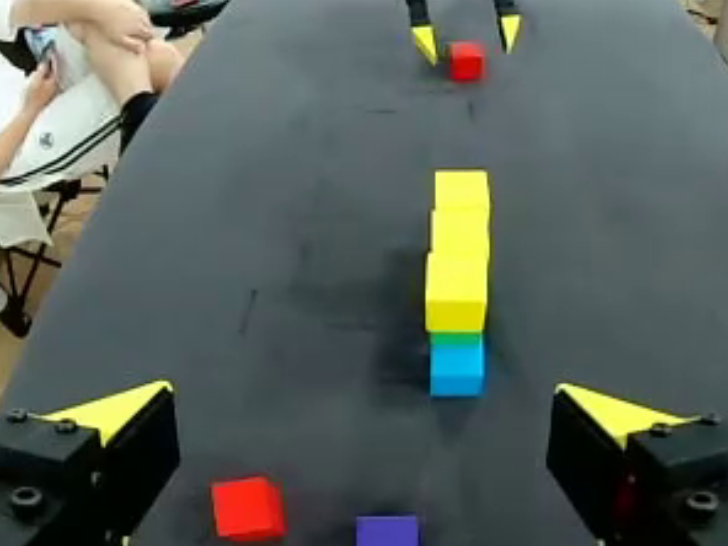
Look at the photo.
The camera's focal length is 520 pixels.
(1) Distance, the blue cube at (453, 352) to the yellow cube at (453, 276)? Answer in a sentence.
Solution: The blue cube at (453, 352) and the yellow cube at (453, 276) are 58 mm apart.
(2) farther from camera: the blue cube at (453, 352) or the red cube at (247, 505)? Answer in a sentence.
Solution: Measured from the camera, the farther of the blue cube at (453, 352) and the red cube at (247, 505) is the blue cube.
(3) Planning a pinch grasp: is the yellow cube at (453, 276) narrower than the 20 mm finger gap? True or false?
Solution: False
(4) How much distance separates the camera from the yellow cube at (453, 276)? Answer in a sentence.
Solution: Relative to the camera, the yellow cube at (453, 276) sits at a depth of 254 mm.
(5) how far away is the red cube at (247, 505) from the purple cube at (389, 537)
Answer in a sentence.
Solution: Between the purple cube at (389, 537) and the red cube at (247, 505), the distance is 76 mm.
